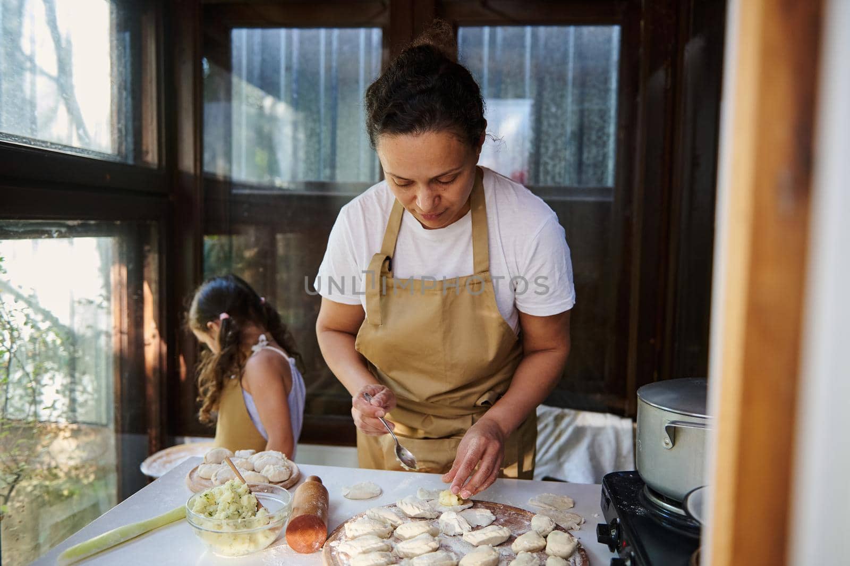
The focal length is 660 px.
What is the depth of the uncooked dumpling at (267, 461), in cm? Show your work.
Endpoints: (253, 468), (287, 458)
Actual span: about 8.4 cm
Apparent span = sqrt((287 - 253)^2 + (468 - 458)^2) = 35 px
Depth = focal length * actual span / apparent span = 660 * 8.4 / 35 = 158.4 cm
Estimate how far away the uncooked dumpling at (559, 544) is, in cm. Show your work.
Endpoints: (546, 540), (577, 547)
Actual span: about 5.9 cm
Apparent span = sqrt((577 - 546)^2 + (547 - 540)^2) = 32 px
Depth = focal length * actual span / apparent span = 660 * 5.9 / 32 = 121.7 cm
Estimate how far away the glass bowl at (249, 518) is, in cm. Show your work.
Endpoints: (185, 516), (289, 516)
Actual span: about 19.4 cm
Apparent span = 289 - 185 = 104 px
Depth = focal length * actual span / apparent span = 660 * 19.4 / 104 = 123.1 cm
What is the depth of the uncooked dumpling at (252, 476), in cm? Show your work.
Endpoints: (242, 475), (268, 479)
Actual span: about 6.1 cm
Apparent span = sqrt((268 - 242)^2 + (479 - 475)^2) = 26 px
Depth = focal length * actual span / apparent span = 660 * 6.1 / 26 = 154.8 cm
